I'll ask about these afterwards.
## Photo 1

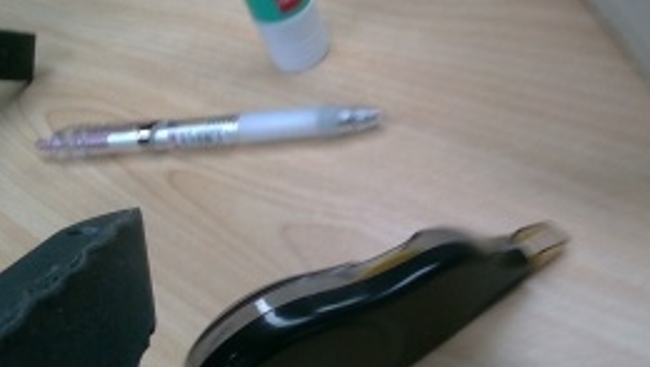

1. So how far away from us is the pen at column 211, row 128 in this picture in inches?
8.2 in
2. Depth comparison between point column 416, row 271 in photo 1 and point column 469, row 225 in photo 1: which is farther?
Point column 469, row 225 in photo 1
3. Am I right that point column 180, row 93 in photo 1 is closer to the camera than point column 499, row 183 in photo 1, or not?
Nope
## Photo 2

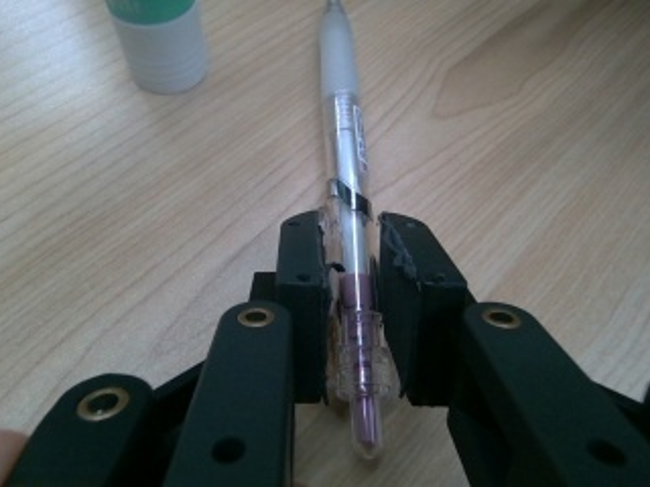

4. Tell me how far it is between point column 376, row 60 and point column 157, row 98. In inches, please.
3.0 in
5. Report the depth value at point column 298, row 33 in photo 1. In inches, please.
8.4 in
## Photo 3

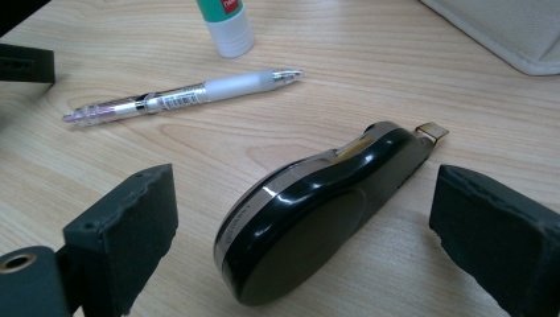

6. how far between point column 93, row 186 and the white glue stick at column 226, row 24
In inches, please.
4.5 in
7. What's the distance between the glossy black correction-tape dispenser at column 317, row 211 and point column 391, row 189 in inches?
1.7 in
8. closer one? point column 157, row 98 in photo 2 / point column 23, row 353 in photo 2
Point column 23, row 353 in photo 2
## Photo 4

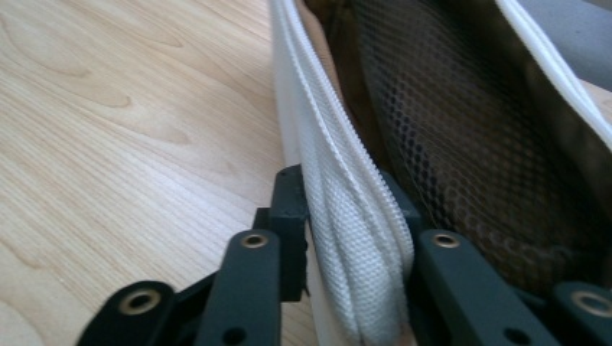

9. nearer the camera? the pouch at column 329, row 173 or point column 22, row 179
The pouch at column 329, row 173
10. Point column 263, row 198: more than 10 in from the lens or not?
Nope
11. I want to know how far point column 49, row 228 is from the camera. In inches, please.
6.1 in
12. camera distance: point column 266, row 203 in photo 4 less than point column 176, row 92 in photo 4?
Yep
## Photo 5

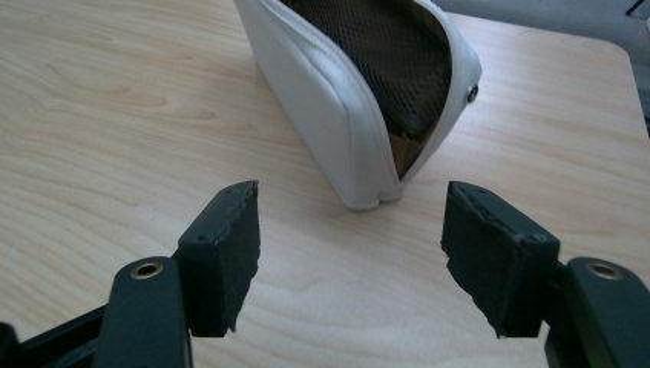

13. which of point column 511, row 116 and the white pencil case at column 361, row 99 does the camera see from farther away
Point column 511, row 116
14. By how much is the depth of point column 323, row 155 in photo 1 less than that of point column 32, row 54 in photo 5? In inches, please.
5.2 in
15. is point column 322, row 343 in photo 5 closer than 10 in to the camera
Yep
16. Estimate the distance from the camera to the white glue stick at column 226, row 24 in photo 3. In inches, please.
6.5 in
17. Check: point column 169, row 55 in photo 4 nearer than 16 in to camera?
Yep
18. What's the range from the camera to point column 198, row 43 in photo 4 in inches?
9.4 in
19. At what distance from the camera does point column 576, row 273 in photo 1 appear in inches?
5.6 in
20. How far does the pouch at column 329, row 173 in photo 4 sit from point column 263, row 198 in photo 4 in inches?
3.8 in
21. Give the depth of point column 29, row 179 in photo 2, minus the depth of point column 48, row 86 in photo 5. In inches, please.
-7.0 in
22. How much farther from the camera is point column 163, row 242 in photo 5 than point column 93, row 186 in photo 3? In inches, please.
2.3 in
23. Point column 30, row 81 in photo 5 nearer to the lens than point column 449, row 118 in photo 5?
Nope
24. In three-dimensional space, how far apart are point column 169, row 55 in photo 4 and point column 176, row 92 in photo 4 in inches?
1.6 in
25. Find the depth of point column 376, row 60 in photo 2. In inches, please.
6.1 in
